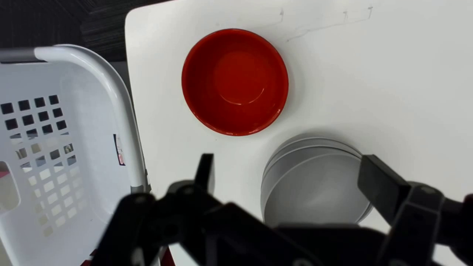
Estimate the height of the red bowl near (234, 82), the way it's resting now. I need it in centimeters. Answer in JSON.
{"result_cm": 5.2}
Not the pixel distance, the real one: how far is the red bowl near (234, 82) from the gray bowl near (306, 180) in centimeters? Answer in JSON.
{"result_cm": 21.5}
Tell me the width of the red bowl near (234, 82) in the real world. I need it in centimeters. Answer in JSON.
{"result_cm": 16.1}
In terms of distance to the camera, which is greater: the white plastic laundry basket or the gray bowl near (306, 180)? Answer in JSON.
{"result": "white plastic laundry basket"}
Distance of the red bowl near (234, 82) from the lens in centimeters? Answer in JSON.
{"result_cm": 45.8}
